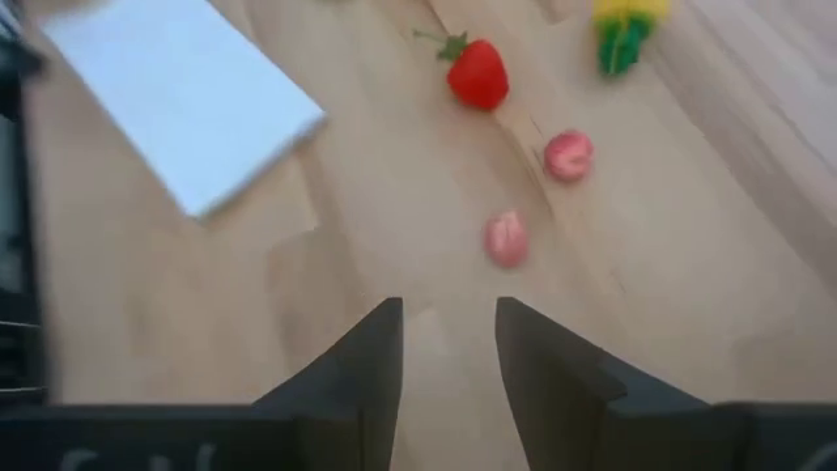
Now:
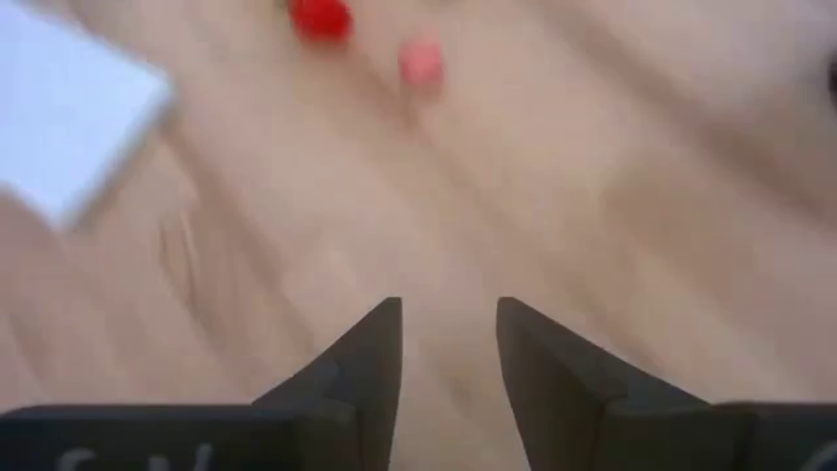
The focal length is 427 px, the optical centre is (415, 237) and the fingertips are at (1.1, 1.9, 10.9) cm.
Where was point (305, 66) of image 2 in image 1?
[447, 127]
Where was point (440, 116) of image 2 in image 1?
[574, 209]
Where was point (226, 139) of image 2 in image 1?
[354, 180]
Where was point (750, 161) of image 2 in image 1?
out of view
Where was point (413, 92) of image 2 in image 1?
[552, 181]
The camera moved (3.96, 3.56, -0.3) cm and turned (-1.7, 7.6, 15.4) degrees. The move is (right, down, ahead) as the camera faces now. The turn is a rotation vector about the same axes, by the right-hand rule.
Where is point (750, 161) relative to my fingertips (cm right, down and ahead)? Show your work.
In image 1: out of view, so can't triangulate
Estimated depth: about 25.9 cm
Right of the camera: about 20.6 cm
Down from the camera: about -4.7 cm
Offset = (right, down, depth) - fingertips = (20.6, -4.7, 25.9) - (1.1, 1.9, 10.9) = (19.5, -6.6, 15.0) cm
Between the fingers? no
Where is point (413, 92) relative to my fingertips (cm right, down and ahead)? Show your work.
In image 1: (552, 181)
Lens distortion: small
Without the rotation = (552, 181) rotated by (1.7, -7.6, -15.4) degrees = (472, 144)
Disparity in x = 472 - 413 = 59 px
Pixels from centre = 472 - 415 = 57 px
Depth = (focal length * move right - pixels from centre * move ahead) / disparity = (427 * 3.96 - 57 * (-0.3)) / 59 = (1690.92 - (-17.1)) / 59 = 1708.02 / 59 = 28.9 cm
Right of the camera = (x - centre x) * depth / focal length = (413 - 415) * 28.9 / 427 = -0.1 cm
Down from the camera = (y - centre y) * depth / focal length = (92 - 237) * 28.9 / 427 = -9.8 cm
Offset = (right, down, depth) - fingertips = (-0.1, -9.8, 28.9) - (1.1, 1.9, 10.9) = (-1.2, -11.7, 18.0) cm
Between the fingers? no
